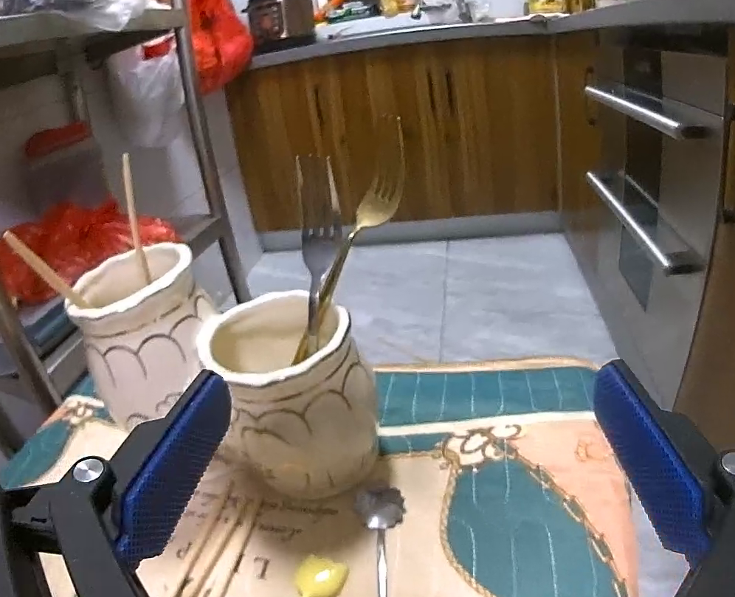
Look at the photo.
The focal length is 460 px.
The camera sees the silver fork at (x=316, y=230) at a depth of nine inches.
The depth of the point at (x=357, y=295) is fifty-eight inches.
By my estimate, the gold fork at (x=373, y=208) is nine inches from the camera.
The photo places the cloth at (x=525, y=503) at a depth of eight inches.
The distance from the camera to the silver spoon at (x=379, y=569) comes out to eight inches.
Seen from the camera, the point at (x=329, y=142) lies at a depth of sixty-two inches.
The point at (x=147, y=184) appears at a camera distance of forty-five inches.
